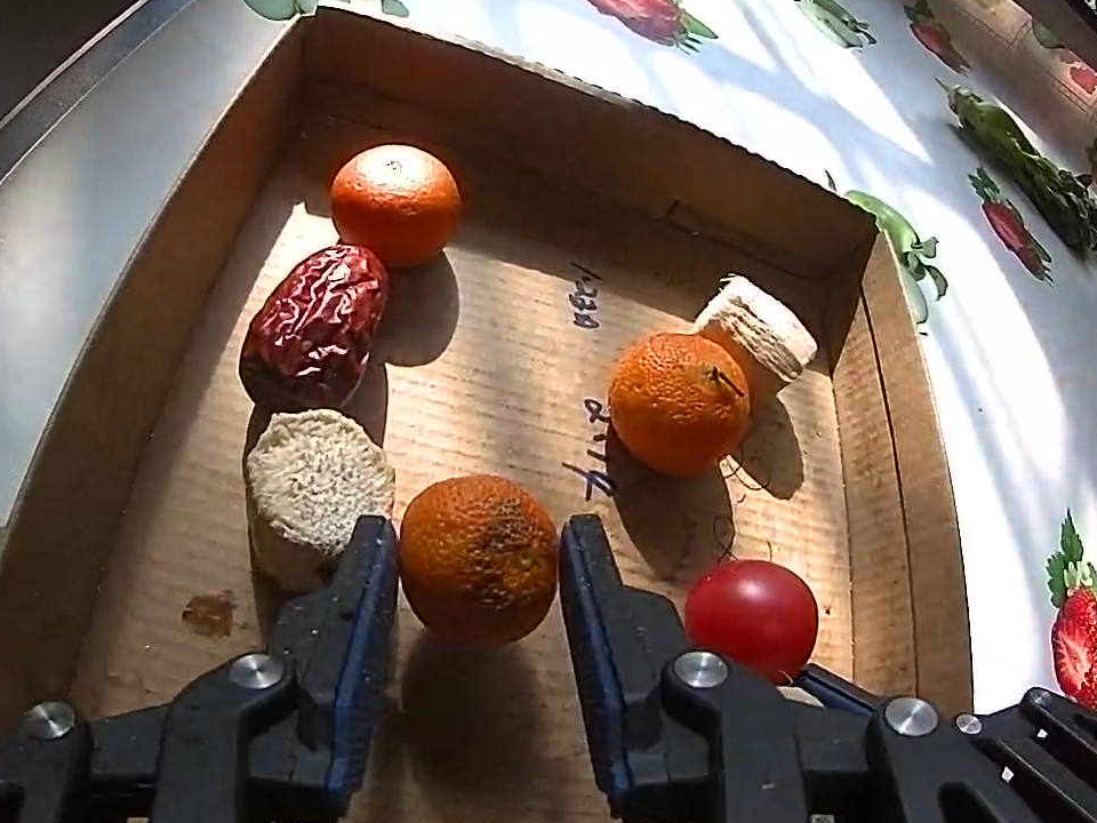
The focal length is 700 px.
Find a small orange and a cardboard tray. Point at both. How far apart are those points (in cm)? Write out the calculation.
Small orange: at (395, 205), depth ≈ 16.6 cm
Cardboard tray: at (902, 407), depth ≈ 18.3 cm
Difference in the image plane ≈ 15.6 cm
Depth difference = 18.3 - 16.6 = 1.7 cm
Distance = √(difference in the image plane² + depth difference²) = √(15.6² + 1.7²) = 15.7 cm
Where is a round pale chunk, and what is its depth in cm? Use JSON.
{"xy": [319, 493], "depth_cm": 12.6}
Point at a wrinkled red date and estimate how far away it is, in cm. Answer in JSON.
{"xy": [315, 327], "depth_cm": 14.2}
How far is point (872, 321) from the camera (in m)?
0.205
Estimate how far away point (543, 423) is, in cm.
17.3
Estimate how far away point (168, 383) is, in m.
0.150
